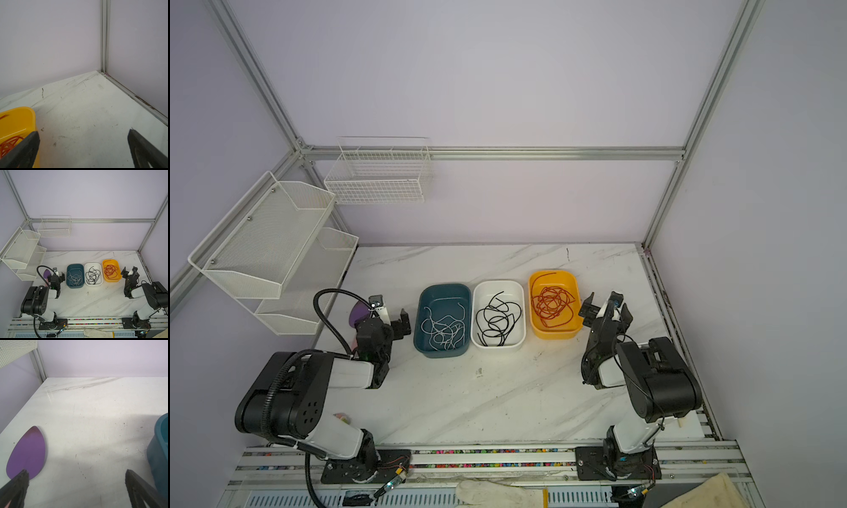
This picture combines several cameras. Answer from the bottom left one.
The left/right gap between the gripper fingers and the teal tray seen at (157, 433) measures 101 millimetres right.
To line the gripper up with the teal tray seen at (157, 433) in its own frame, it must move 21 millimetres up.
